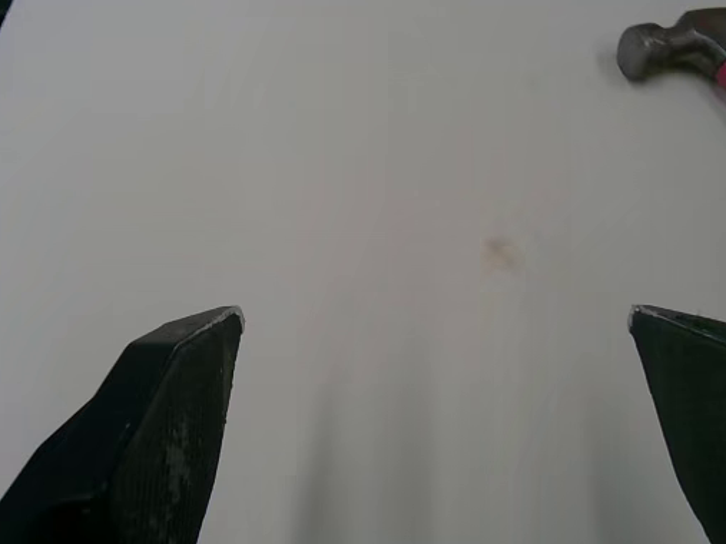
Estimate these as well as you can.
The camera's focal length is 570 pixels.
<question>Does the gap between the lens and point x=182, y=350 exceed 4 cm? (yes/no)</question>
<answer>Yes</answer>
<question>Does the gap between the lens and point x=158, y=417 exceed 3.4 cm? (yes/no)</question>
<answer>Yes</answer>
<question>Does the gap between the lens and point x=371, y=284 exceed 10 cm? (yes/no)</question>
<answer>Yes</answer>
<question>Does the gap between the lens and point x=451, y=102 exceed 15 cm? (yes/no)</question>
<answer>Yes</answer>
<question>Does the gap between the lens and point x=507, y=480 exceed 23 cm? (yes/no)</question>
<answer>No</answer>
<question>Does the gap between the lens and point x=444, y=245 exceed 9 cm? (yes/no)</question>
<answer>Yes</answer>
